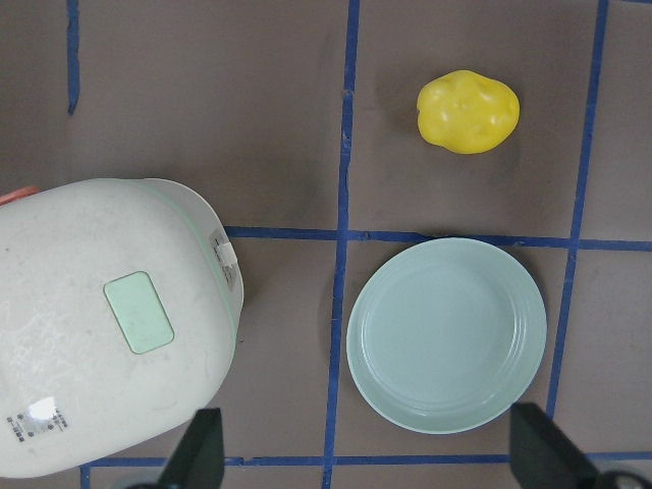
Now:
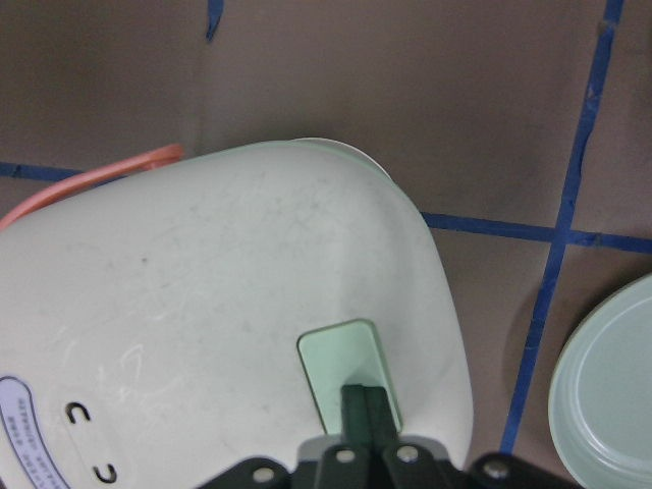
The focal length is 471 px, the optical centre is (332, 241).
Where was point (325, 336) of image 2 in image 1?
[119, 283]
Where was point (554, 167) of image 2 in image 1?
[329, 188]
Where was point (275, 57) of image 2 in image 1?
[122, 124]
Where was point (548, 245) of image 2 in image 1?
[335, 242]
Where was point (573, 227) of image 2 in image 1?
[349, 228]
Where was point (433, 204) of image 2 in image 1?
[248, 220]
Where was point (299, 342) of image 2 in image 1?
[104, 288]
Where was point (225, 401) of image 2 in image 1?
[63, 330]
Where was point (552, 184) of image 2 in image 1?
[330, 200]
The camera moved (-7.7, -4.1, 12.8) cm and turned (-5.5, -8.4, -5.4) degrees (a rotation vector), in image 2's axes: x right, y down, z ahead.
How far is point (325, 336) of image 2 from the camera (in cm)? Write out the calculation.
Match in image 1: (119, 283)
Lens distortion: small
Corrected for the turn = (119, 283) rotated by (5.5, 8.4, 5.4) degrees = (197, 221)
Disparity in x = 197 − 325 = -128 px
Pixels from centre = 197 − 332 = -135 px
Depth = (focal length × move right − pixels from centre × move ahead) / disparity = (471 × (-7.7) − (-135) × 12.8) / (-128) = (-3626.7 − (-1728)) / (-128) = -1898.7 / (-128) = 14.8 cm
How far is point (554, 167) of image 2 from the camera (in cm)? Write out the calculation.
Match in image 1: (329, 188)
Lens distortion: small
Corrected for the turn = (329, 188) rotated by (5.5, 8.4, 5.4) degrees = (406, 144)
Disparity in x = 406 − 554 = -148 px
Pixels from centre = 406 − 332 = 74 px
Depth = (focal length × move right − pixels from centre × move ahead) / disparity = (471 × (-7.7) − 74 × 12.8) / (-148) = (-3626.7 − 947.2) / (-148) = -4573.9 / (-148) = 30.9 cm
